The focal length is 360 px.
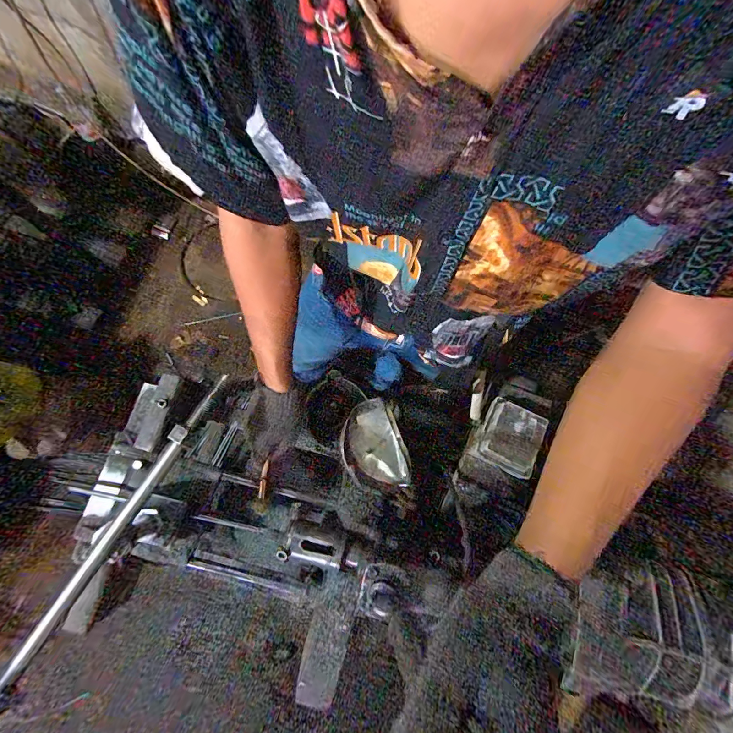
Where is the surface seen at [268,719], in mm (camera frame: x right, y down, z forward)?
(-140, 504, 510)

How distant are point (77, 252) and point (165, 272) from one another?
0.285 meters

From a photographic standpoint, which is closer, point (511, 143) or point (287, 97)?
point (511, 143)

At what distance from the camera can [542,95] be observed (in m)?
0.168

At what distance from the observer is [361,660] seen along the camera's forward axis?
1.743 feet

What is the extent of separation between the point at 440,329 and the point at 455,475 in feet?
1.164

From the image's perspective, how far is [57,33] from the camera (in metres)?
1.111

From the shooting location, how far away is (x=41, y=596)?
1215mm

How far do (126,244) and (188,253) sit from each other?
0.220m

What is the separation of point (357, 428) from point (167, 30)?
51.5 centimetres

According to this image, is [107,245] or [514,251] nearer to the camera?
[514,251]

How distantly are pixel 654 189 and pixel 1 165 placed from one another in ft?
6.902

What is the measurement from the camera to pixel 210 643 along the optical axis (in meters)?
0.552

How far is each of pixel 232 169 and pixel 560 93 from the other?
0.236 metres

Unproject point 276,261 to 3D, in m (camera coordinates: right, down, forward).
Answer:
(-0.101, -0.118, 0.400)

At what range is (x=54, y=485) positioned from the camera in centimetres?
121.5

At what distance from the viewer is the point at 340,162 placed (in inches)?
9.89

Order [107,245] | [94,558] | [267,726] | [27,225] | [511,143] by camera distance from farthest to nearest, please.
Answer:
[107,245] → [27,225] → [267,726] → [94,558] → [511,143]

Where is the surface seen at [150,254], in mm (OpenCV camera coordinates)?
(-875, -455, 1447)

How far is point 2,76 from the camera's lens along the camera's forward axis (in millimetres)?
1216

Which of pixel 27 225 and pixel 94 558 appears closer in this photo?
pixel 94 558

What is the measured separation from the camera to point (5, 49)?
1.219 m

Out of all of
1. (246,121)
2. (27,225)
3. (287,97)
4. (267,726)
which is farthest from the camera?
(27,225)
